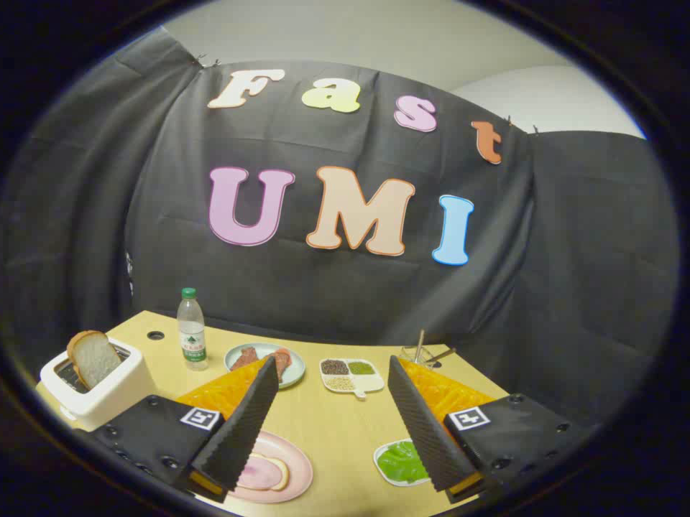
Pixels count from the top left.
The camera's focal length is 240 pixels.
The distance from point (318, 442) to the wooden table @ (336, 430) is 54 millimetres.
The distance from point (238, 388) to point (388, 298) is 804 millimetres.
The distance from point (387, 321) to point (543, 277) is 754 millimetres.
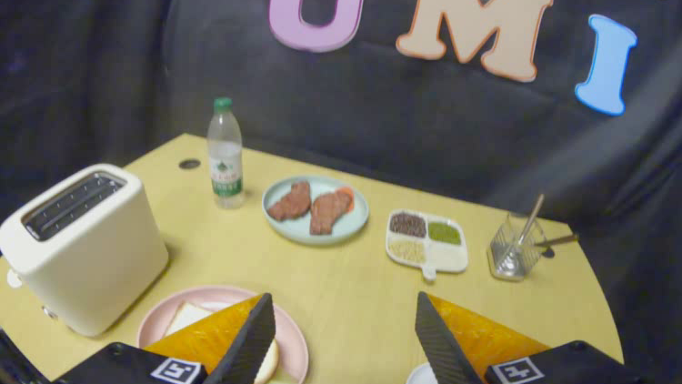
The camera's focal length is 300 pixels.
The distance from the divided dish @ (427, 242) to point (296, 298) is 264 millimetres.
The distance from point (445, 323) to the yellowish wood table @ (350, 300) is 328 millimetres.
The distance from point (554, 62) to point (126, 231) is 922 millimetres.
